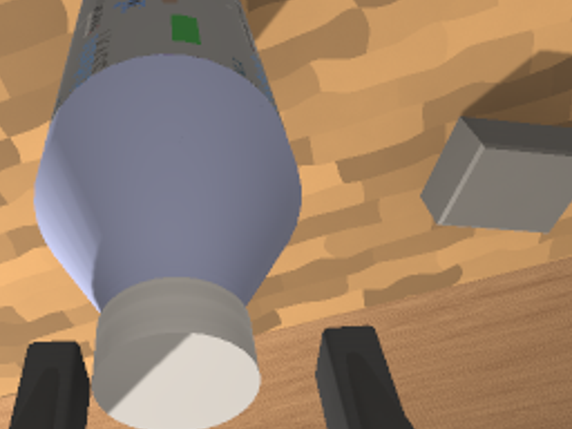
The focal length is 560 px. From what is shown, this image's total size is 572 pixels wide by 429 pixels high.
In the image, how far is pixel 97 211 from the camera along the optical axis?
10.8cm

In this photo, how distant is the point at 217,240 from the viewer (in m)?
0.108

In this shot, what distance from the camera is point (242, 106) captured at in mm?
122

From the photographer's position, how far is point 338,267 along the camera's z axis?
32.3 centimetres

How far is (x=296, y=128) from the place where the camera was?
0.264m

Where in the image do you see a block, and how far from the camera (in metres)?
[508, 175], 0.269 metres

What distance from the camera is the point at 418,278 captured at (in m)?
0.339

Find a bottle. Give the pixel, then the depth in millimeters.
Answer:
(168, 186), 108 millimeters

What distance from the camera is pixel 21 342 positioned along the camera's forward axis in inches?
12.42

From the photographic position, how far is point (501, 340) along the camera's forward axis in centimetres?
149.6
